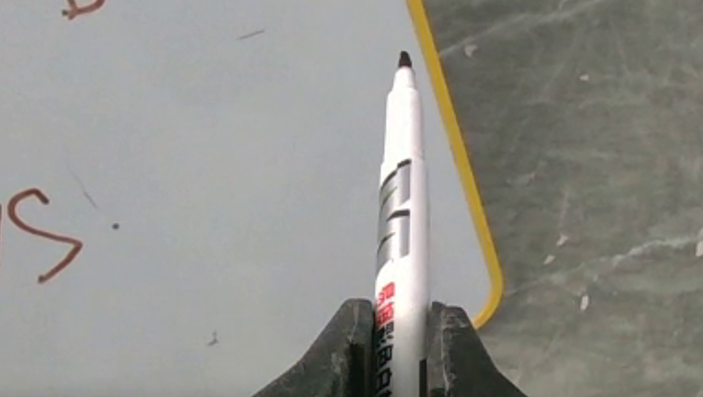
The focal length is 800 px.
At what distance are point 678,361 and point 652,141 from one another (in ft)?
0.453

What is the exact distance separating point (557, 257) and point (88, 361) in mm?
245

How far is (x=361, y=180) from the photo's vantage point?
356mm

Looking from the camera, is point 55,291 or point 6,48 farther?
point 55,291

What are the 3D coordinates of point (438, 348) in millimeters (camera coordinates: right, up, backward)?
(14, -23, -121)

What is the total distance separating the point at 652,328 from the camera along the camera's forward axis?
406mm

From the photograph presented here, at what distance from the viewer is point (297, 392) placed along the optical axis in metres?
0.104

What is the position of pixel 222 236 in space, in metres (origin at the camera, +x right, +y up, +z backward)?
(-0.055, -0.017, -0.354)

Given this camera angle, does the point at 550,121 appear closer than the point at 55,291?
No

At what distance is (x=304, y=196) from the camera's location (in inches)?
13.95

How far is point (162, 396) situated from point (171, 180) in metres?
0.104

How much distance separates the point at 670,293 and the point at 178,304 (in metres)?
0.255

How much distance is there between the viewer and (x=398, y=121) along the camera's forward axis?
0.172 metres

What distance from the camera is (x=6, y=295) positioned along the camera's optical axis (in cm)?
34.8

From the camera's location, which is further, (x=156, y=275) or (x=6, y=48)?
(x=156, y=275)

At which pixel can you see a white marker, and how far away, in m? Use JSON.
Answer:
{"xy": [400, 185], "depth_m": 0.160}

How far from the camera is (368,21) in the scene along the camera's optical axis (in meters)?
0.334

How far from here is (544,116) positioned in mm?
483
